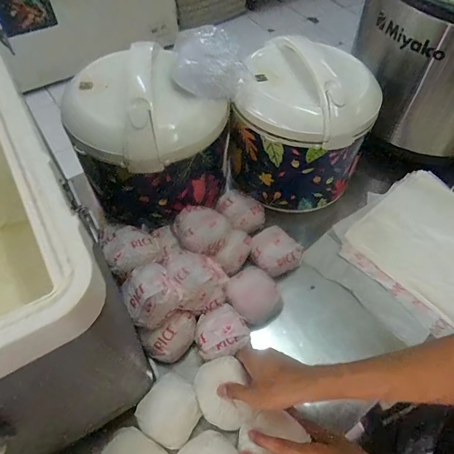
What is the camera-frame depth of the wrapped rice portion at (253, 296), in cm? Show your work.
Edge pixels: (235, 274), (274, 317)
Real size across the line of sight ~ 9.5 cm
Size in pixels = sqrt((274 - 235)**2 + (317 - 274)**2) = 58 px
Focal length ~ 360 px
Distance = focal length * real size / size in pixels = 360 * 9.5 / 58 = 59.0 cm
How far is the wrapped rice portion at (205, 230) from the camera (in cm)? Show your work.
Edge pixels: (176, 216), (223, 243)
Real size across the line of sight ~ 8.9 cm
Size in pixels = sqrt((223 - 176)**2 + (243 - 216)**2) = 54 px
Distance = focal length * real size / size in pixels = 360 * 8.9 / 54 = 59.3 cm
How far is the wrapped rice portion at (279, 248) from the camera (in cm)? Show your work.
Edge pixels: (254, 235), (294, 269)
Real size across the line of sight ~ 9.1 cm
Size in pixels = sqrt((294 - 254)**2 + (269 - 235)**2) = 52 px
Distance = focal length * real size / size in pixels = 360 * 9.1 / 52 = 63.0 cm
